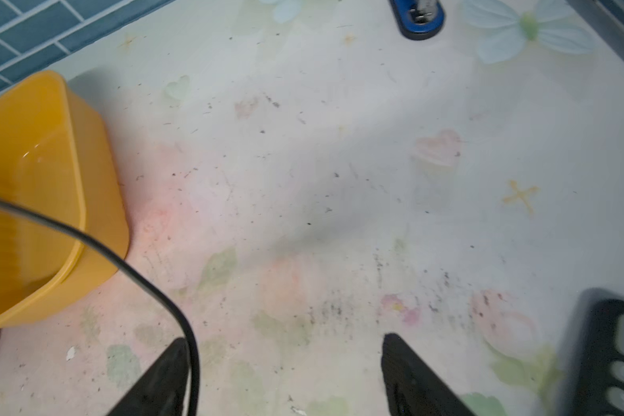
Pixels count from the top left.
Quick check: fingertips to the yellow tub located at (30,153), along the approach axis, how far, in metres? About 0.28 metres.
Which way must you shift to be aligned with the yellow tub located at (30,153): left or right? Left.
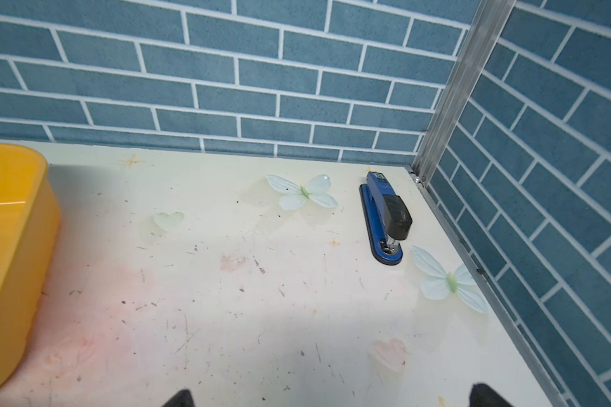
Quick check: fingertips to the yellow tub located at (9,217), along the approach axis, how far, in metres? About 0.22 metres.
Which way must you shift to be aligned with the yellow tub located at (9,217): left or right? Left.
